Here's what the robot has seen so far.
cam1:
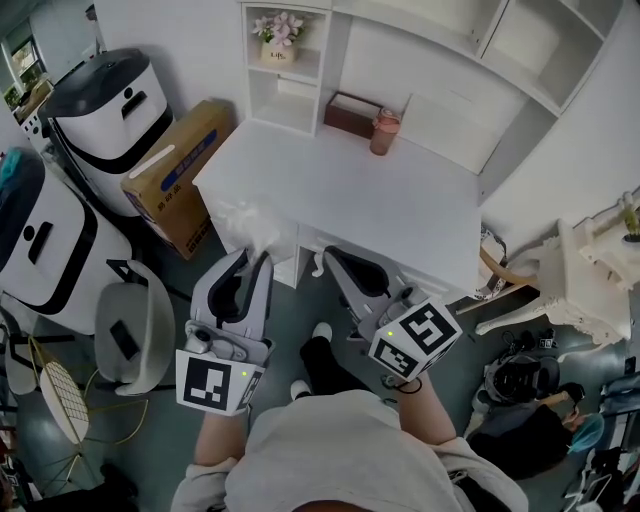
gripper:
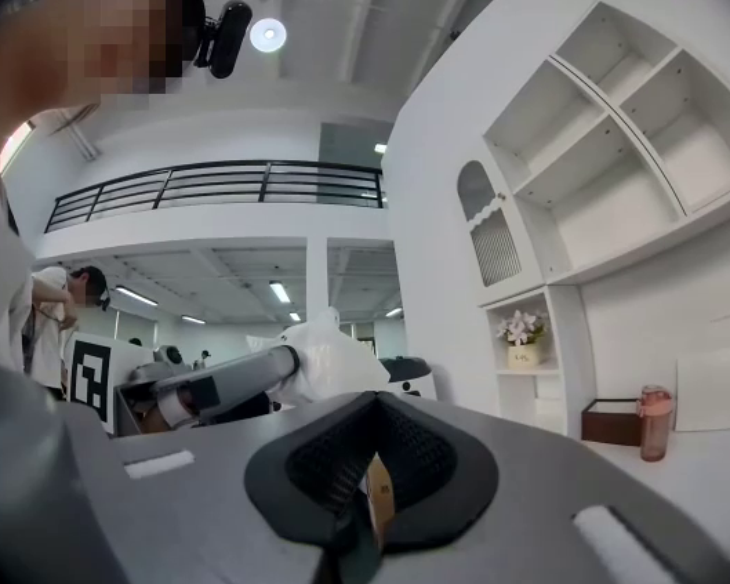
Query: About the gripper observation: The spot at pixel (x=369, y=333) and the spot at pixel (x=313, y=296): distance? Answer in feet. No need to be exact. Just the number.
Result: 12
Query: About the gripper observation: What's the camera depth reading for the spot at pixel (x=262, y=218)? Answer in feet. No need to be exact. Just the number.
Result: 7
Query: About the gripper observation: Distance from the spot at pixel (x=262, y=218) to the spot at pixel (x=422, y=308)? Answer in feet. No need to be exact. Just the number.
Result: 6
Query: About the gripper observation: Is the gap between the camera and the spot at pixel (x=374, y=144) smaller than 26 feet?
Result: yes
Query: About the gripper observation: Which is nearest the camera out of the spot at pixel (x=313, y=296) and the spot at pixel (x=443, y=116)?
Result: spot at pixel (x=443, y=116)
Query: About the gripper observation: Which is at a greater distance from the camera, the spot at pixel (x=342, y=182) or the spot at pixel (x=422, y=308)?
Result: spot at pixel (x=342, y=182)
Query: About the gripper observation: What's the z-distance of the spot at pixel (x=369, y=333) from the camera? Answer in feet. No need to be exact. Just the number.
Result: 18
